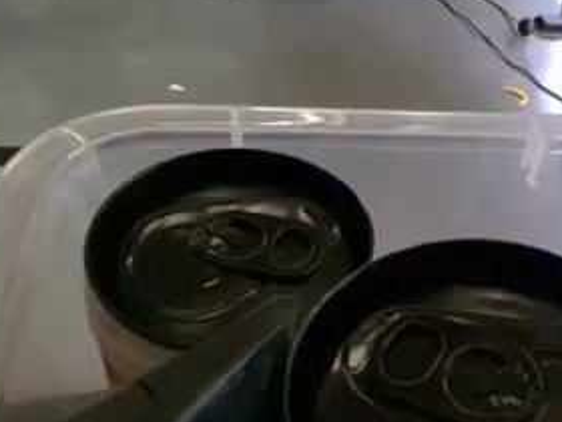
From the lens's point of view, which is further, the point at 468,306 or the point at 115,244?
the point at 115,244

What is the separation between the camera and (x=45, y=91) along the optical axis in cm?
188.8

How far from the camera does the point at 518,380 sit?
8.7cm

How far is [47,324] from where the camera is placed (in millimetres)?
307

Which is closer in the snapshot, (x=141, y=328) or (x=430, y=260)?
(x=430, y=260)

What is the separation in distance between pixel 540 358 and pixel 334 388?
0.03 metres

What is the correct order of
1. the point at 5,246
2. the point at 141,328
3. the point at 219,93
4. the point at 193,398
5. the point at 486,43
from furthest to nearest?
1. the point at 486,43
2. the point at 219,93
3. the point at 5,246
4. the point at 141,328
5. the point at 193,398

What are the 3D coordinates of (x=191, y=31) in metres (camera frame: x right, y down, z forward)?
(-0.265, -0.562, 2.150)

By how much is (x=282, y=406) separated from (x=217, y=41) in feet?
6.92

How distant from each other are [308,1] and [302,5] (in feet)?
0.14

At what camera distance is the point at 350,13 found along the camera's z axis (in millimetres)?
2294

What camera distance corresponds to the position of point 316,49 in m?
2.10

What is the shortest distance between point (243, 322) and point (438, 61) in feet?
6.95

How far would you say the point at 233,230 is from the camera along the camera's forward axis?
141 mm

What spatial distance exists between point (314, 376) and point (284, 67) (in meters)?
1.98

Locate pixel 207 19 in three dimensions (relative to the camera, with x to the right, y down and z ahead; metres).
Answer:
(-0.222, -0.618, 2.208)

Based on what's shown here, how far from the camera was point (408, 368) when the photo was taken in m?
0.09

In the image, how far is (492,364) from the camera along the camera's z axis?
0.292 ft

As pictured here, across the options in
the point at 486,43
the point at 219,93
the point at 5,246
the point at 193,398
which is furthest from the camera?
the point at 486,43

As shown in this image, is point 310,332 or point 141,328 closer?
point 310,332

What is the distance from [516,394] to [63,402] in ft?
0.76

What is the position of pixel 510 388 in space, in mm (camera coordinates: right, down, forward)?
(32, 25, 86)

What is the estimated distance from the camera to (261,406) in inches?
3.33
